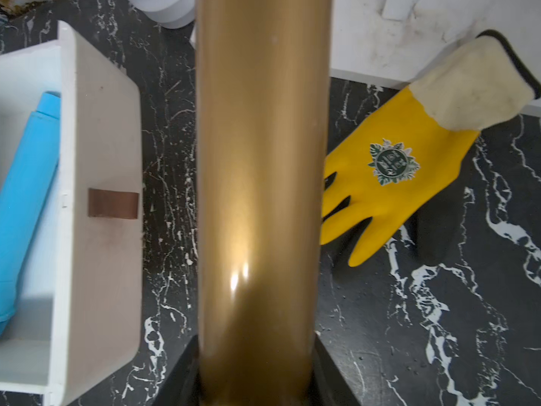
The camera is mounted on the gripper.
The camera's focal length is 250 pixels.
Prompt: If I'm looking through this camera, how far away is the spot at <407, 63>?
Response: Estimated at 266 millimeters.

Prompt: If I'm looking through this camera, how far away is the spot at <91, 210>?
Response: Estimated at 184 millimeters.

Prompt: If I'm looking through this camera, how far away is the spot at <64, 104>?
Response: Estimated at 182 millimeters.

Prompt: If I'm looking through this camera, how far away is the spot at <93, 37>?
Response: Estimated at 380 millimeters.

